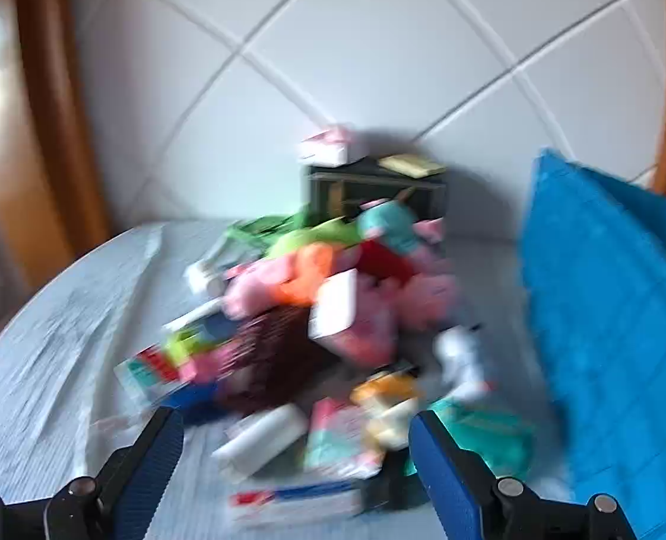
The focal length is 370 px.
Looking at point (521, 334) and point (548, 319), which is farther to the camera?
point (521, 334)

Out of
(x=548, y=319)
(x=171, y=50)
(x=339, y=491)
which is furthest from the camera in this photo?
(x=171, y=50)

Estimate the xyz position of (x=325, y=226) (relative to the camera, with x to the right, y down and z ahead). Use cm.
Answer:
(-1.3, -8.2, 68.0)

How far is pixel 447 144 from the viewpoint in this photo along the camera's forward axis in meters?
0.773

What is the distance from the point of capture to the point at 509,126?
2.379 ft

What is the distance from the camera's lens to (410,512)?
0.337 meters

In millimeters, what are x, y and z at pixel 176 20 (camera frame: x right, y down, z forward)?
(-336, -603, 647)

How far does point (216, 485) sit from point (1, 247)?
1.321 meters

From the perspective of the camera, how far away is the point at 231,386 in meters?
0.400

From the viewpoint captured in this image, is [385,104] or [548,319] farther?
[385,104]

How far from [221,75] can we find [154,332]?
58.9 cm

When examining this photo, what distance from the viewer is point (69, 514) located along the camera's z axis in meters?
0.048

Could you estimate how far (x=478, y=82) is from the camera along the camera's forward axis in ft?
2.245

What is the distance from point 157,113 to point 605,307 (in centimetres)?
96.8

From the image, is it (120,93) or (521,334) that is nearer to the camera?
(521,334)

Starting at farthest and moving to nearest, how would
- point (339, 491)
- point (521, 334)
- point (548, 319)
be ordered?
point (521, 334) → point (548, 319) → point (339, 491)

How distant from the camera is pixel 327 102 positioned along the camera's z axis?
753 mm

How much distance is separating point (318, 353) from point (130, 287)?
0.443 metres

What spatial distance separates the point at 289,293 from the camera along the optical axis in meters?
0.520

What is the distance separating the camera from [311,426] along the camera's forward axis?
17.06 inches

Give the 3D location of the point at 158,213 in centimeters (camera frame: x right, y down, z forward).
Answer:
(-48.7, -17.2, 94.3)

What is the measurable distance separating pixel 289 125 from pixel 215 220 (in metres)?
0.318

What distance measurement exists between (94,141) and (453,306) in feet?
3.210
